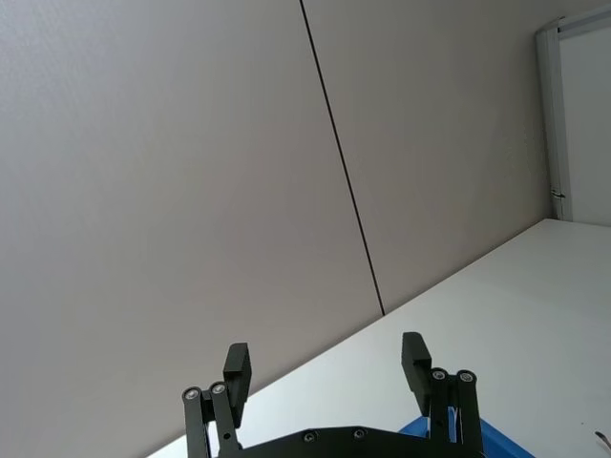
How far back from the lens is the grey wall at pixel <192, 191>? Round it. 45 centimetres.
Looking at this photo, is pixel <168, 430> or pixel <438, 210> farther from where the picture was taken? Pixel <438, 210>.
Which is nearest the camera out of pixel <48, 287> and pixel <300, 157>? Pixel <48, 287>.
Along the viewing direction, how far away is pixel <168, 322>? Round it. 46 centimetres.
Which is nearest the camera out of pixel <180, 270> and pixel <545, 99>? Pixel <180, 270>.
